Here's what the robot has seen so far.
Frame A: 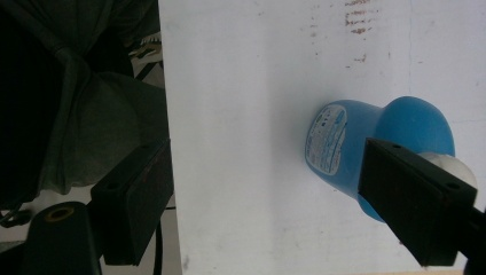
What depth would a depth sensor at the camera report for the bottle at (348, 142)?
19.4 centimeters
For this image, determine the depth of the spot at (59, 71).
38.2 centimeters
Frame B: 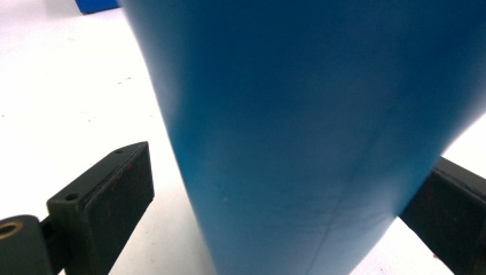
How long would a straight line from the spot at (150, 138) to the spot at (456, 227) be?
18.9 centimeters
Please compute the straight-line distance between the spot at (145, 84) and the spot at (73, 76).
8.2 centimeters
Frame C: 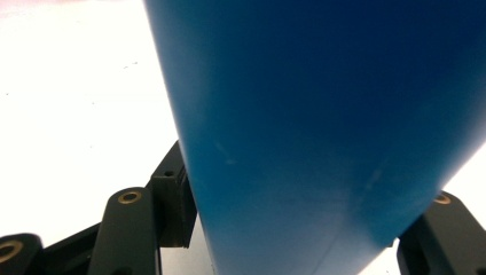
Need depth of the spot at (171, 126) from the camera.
19.4 centimeters
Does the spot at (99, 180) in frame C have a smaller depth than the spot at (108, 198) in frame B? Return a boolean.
False
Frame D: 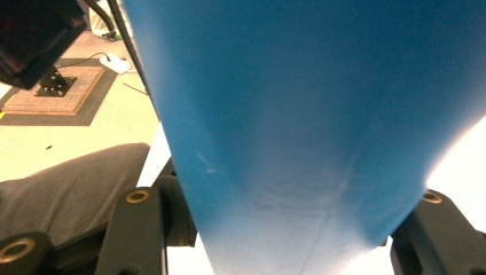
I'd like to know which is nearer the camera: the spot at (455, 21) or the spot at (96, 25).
The spot at (455, 21)
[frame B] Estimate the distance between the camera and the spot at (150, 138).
20.0 centimeters
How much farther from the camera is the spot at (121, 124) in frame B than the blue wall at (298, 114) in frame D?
17.0 centimeters
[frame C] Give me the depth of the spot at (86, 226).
14.3 centimeters
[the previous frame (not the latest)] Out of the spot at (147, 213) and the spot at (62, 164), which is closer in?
The spot at (147, 213)
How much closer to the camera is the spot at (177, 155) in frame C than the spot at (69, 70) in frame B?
17.0 centimeters
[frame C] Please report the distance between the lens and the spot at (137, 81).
22.9 centimeters
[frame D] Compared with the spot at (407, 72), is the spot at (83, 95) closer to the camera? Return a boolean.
False
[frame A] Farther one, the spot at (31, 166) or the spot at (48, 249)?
The spot at (31, 166)
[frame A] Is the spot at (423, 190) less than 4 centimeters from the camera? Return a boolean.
False
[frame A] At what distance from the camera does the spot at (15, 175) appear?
35.3 centimeters
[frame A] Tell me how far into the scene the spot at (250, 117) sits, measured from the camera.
31.0 centimeters
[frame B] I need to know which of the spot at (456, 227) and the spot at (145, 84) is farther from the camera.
The spot at (145, 84)
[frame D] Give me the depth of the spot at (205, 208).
6.6 centimeters
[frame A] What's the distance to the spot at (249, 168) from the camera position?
31.6 centimeters
